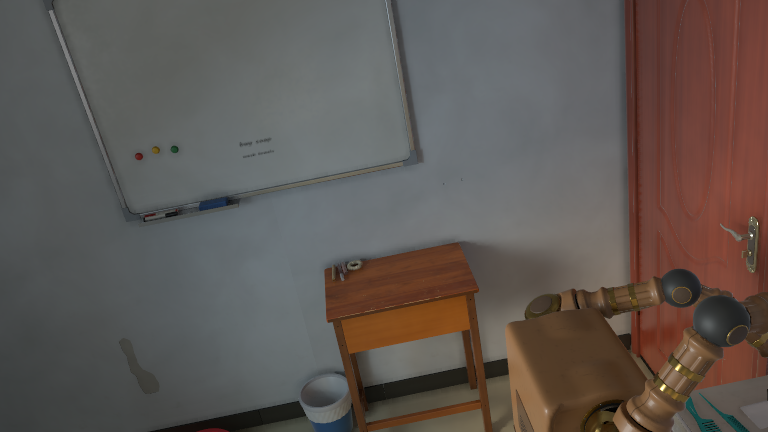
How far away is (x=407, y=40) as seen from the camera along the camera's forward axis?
8.531 ft

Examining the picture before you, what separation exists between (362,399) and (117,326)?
3.691 feet

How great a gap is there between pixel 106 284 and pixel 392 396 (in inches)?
54.94

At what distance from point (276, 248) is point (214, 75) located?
2.516ft

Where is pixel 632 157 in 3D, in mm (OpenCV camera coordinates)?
(1026, -241, 2841)

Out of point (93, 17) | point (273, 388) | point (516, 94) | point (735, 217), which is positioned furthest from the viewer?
point (273, 388)

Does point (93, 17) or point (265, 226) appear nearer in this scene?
point (93, 17)

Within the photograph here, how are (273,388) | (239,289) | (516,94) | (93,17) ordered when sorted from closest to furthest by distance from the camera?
(93,17) → (516,94) → (239,289) → (273,388)

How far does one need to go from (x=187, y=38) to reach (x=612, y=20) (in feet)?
5.259

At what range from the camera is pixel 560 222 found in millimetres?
2996

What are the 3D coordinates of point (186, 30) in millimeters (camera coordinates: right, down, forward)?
(-715, -671, 2491)

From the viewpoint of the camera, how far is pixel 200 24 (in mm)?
2487

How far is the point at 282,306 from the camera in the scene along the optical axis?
303.5 centimetres

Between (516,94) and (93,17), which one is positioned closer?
(93,17)

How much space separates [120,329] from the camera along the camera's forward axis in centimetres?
300.2

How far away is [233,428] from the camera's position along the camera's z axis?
327.7cm

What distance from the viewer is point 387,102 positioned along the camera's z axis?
2677 millimetres

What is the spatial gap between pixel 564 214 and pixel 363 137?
95.0 centimetres

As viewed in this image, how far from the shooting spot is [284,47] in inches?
100.41

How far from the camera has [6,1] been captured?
2406 millimetres

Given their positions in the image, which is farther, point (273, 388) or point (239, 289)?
point (273, 388)

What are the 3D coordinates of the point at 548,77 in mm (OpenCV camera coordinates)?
(649, -547, 2716)

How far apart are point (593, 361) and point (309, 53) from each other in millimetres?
1597
